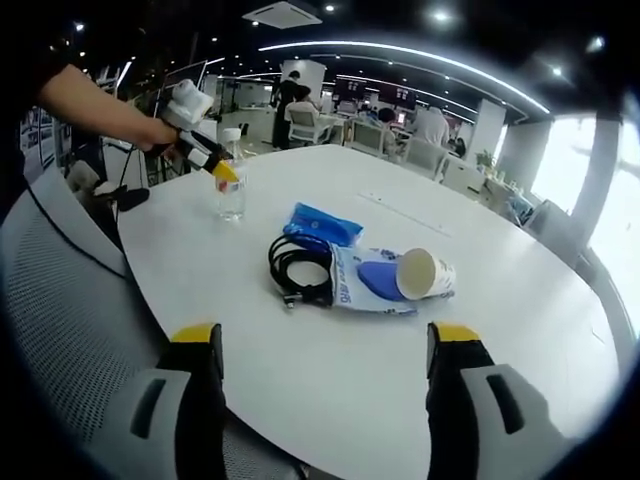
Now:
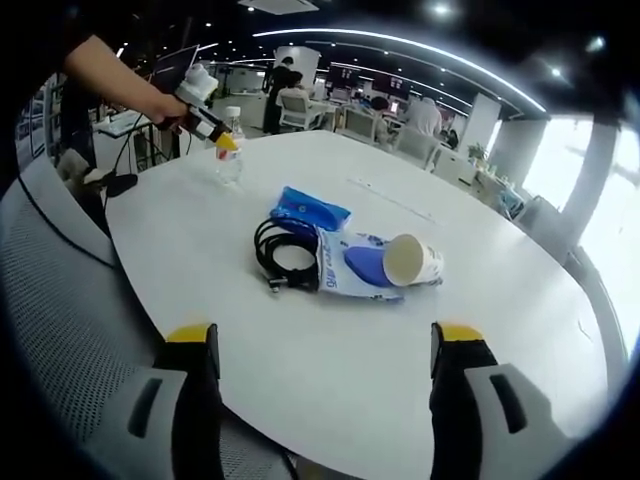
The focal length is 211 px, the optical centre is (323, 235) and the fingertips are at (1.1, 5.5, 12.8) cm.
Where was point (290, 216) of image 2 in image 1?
[303, 232]
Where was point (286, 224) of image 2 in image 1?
[299, 240]
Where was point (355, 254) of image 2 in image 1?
[368, 269]
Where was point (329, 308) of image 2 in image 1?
[343, 323]
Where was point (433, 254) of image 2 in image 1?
[444, 267]
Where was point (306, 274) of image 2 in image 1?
[320, 290]
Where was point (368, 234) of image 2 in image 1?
[380, 248]
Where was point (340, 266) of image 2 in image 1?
[353, 281]
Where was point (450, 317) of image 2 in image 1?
[450, 320]
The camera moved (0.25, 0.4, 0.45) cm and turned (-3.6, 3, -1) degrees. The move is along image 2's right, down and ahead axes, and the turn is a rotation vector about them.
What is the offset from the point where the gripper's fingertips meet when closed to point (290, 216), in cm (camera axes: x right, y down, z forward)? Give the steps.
In image 1: (303, 232)
Lens distortion: small
Corrected for the turn = (303, 232) rotated by (3.6, -3, 1) degrees = (292, 218)
Disparity in x = 292 - 290 = 2 px, too small to triangulate
Depth by eye ~ 36.7 cm
Right of the camera = (x - centre x) * depth / focal length = (290 - 323) * 36.7 / 211 = -5.7 cm
Down from the camera = (y - centre y) * depth / focal length = (216 - 235) * 36.7 / 211 = -3.3 cm
Offset = (right, down, depth) - fingertips = (-5.7, -3.3, 36.7) - (1.1, 5.5, 12.8) = (-6.8, -8.8, 23.9) cm
Would the fingertips close on that exact spot? no
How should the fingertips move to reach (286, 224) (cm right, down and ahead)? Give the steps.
In image 1: (299, 240)
Lens distortion: small
Corrected for the turn = (299, 240) rotated by (3.6, -3, 1) degrees = (288, 226)
Disparity in x = 288 - 286 = 2 px, too small to triangulate
Depth by eye ~ 35.6 cm
Right of the camera = (x - centre x) * depth / focal length = (286 - 323) * 35.6 / 211 = -6.2 cm
Down from the camera = (y - centre y) * depth / focal length = (224 - 235) * 35.6 / 211 = -1.9 cm
Offset = (right, down, depth) - fingertips = (-6.2, -1.9, 35.6) - (1.1, 5.5, 12.8) = (-7.3, -7.4, 22.8) cm
Would the fingertips close on that exact spot? no
